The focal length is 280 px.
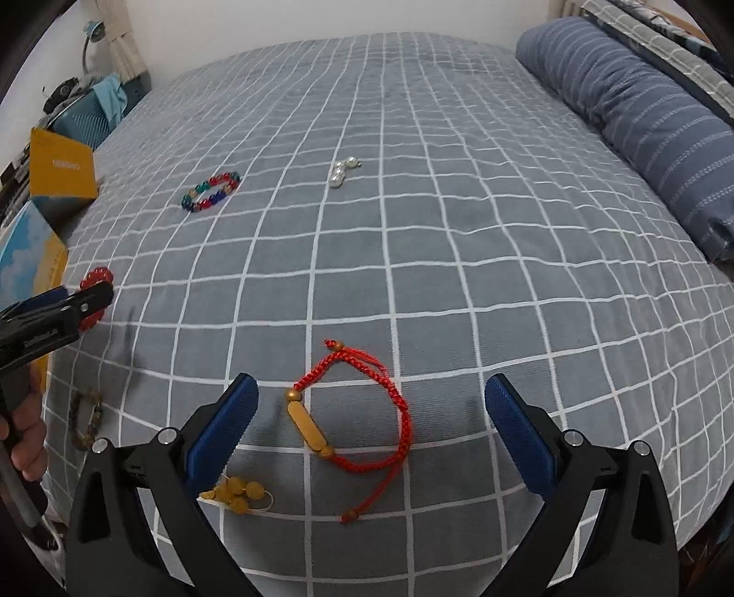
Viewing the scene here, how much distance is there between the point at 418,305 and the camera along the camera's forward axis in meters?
0.168

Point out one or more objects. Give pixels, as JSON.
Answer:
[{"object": "striped blue pillow", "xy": [652, 119]}, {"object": "red cord bracelet", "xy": [363, 413]}, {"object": "blue case", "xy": [87, 115]}]

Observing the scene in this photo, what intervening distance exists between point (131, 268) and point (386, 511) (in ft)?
0.937

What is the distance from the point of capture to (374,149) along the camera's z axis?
27.7 cm

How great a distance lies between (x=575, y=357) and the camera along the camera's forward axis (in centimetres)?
14.5

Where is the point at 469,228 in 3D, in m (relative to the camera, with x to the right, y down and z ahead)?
(0.072, -0.054, 0.204)

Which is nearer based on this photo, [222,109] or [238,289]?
[238,289]

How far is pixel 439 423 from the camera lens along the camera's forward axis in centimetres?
13.3

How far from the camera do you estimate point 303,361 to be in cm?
15.1

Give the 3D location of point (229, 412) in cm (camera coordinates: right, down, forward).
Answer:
(-5.1, 4.0, 8.5)

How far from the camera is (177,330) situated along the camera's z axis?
0.529 feet

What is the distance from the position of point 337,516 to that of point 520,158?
37.3 centimetres

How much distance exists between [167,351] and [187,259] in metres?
0.080

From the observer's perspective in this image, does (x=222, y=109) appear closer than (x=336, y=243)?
No

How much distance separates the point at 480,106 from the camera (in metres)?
0.394

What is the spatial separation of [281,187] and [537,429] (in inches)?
10.41

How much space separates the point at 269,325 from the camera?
0.531 feet

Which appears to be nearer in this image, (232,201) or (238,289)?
(238,289)
